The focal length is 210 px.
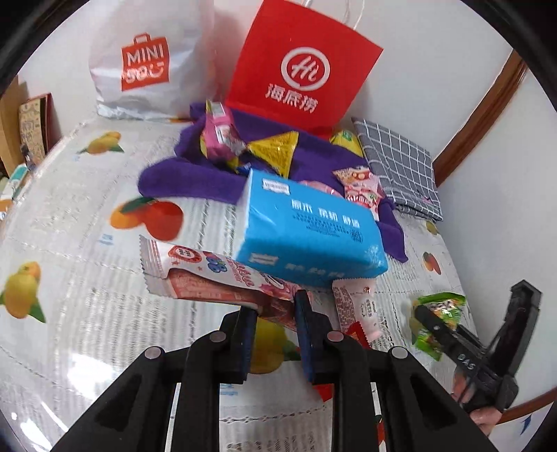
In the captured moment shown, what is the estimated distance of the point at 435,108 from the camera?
0.395 metres

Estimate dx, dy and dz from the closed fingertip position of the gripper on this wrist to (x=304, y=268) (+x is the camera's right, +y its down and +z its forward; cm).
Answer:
(2.7, -1.0, 6.1)

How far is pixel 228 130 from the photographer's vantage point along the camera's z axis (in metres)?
0.216

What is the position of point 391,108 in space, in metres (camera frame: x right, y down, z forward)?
(0.311, -0.354, 0.424)

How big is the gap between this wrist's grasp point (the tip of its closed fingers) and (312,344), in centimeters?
6.1

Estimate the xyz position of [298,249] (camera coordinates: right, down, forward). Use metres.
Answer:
(0.019, 0.007, 0.172)

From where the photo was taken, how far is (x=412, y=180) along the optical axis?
47.2 centimetres

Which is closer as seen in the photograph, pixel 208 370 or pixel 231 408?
pixel 208 370

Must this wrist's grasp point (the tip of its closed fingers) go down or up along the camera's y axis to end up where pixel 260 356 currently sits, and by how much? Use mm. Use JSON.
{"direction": "down", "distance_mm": 60}

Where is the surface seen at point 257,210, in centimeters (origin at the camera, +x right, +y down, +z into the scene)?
(-1.4, -2.5, 17.2)

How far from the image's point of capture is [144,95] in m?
0.242

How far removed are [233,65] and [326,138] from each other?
260 mm

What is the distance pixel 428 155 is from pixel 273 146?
56.6 centimetres

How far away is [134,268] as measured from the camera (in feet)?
0.524

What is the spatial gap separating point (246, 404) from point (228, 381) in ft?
0.332

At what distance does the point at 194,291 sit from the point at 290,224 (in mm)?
114

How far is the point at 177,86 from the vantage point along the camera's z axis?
253 mm

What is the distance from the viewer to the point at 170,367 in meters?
0.061

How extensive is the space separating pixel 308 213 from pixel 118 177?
228 millimetres

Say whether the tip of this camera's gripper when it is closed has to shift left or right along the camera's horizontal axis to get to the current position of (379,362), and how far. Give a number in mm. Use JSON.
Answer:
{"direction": "right", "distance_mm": 38}

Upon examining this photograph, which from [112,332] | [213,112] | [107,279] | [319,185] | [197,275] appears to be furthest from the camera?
[319,185]

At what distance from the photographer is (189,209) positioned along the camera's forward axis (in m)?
0.219

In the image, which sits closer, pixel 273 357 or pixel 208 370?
pixel 208 370

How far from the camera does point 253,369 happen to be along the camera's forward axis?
0.486ft

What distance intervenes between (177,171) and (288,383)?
22.8cm

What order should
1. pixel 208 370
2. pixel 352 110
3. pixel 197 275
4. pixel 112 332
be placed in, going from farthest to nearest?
pixel 352 110
pixel 112 332
pixel 197 275
pixel 208 370

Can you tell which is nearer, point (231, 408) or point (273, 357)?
point (231, 408)
